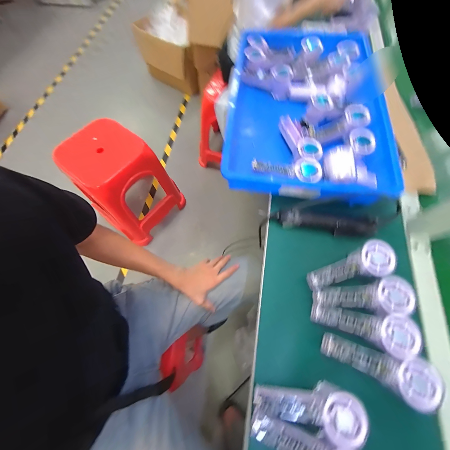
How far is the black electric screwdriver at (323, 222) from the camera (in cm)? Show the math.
Opposite edges: (270, 215), (376, 231)
Real span across the line of sight ≈ 22.6 cm
Apparent span = sqrt((376 - 270)^2 + (231 - 215)^2) = 107 px
Focal length ≈ 190 px
Distance = focal length * real span / apparent span = 190 * 22.6 / 107 = 40.1 cm
